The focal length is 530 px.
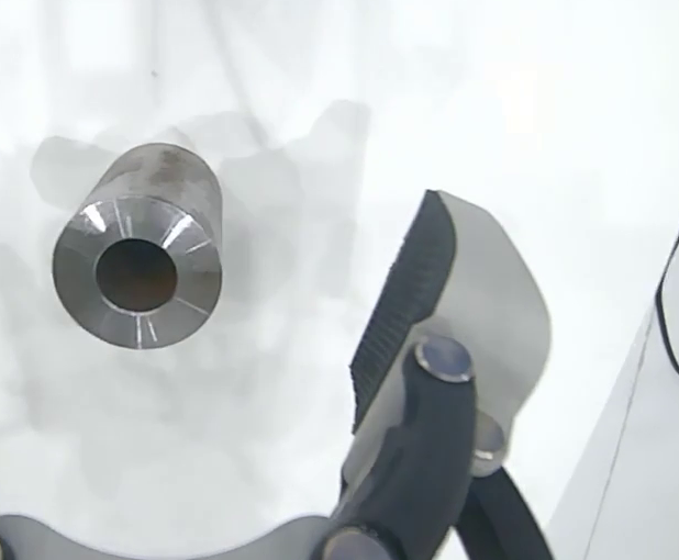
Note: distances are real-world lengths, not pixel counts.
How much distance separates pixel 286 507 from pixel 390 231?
0.400 ft

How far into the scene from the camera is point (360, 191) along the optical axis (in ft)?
0.548

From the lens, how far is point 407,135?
161mm

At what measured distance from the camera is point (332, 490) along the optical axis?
0.740ft

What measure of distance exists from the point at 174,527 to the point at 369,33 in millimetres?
202

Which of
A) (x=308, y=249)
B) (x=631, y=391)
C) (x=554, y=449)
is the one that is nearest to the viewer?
(x=308, y=249)

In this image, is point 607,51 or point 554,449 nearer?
point 607,51

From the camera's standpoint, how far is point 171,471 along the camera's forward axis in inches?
8.28

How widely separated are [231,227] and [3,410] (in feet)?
0.374

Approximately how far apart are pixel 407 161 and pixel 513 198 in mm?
35

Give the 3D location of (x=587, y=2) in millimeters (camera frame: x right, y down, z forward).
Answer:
(67, -73, 153)

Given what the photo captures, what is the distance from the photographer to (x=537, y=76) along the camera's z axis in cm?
16.0

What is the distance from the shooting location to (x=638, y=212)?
7.37 inches

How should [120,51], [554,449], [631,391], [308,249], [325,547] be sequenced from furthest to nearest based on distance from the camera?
[631,391], [554,449], [308,249], [120,51], [325,547]

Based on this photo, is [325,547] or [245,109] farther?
[245,109]

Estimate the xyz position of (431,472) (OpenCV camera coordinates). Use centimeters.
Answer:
(1.0, 2.3, 7.4)

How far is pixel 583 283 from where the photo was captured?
0.197 m

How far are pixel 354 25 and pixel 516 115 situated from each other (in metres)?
0.055

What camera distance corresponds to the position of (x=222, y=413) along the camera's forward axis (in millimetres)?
200

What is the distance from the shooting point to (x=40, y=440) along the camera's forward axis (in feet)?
0.636

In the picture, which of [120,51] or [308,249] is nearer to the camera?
[120,51]

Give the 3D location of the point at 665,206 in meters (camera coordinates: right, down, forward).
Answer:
(0.097, -0.022, 0.188)

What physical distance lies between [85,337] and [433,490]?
0.463 ft
